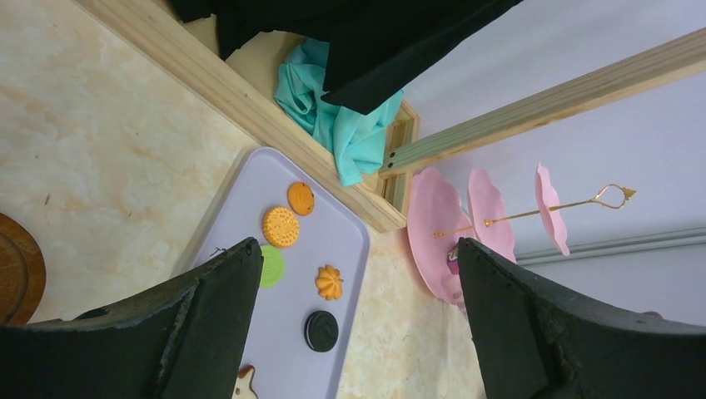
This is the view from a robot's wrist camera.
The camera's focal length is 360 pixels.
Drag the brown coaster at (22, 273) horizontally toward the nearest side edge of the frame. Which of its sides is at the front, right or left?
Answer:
Left.
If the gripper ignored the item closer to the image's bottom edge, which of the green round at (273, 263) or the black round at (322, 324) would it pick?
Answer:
The green round.
